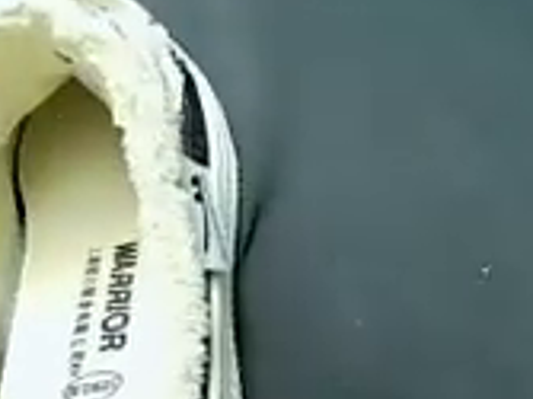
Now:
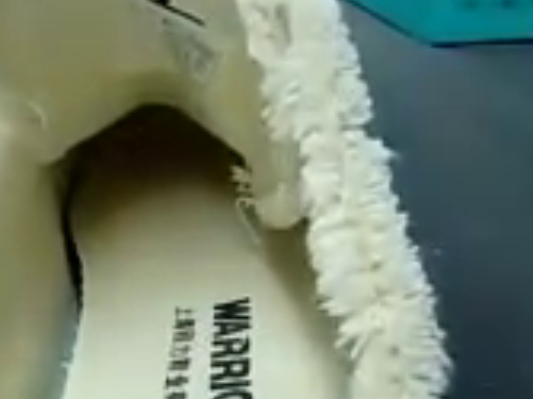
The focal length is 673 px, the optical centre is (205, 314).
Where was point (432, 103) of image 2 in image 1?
[316, 20]
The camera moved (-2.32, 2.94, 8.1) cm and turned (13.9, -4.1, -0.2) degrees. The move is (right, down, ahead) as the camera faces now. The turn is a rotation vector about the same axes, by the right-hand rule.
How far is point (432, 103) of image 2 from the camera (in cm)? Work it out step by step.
In image 1: (316, 20)
Lens distortion: too large to triangulate
Depth ≈ 31.6 cm
